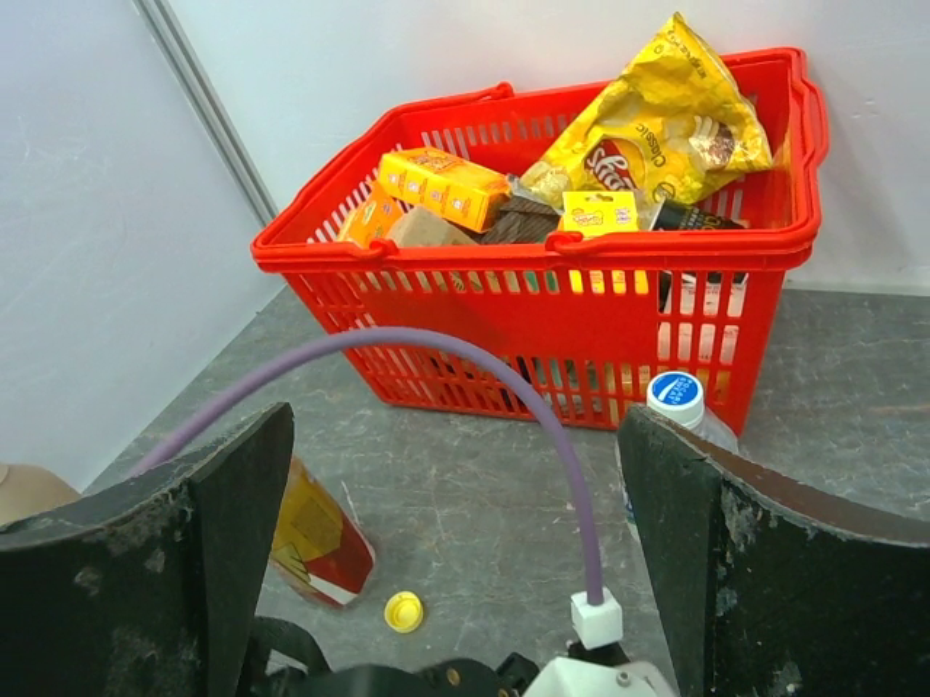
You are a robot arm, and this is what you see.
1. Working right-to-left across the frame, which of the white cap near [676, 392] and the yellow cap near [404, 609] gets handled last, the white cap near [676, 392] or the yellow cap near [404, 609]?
The yellow cap
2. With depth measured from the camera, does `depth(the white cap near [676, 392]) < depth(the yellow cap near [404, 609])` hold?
Yes
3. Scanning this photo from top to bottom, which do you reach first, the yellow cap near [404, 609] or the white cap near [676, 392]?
The white cap
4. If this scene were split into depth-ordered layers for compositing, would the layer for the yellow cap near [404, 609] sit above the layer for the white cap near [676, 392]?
No
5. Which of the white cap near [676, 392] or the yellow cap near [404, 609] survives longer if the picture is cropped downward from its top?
The yellow cap
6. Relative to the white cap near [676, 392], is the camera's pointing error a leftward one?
Yes
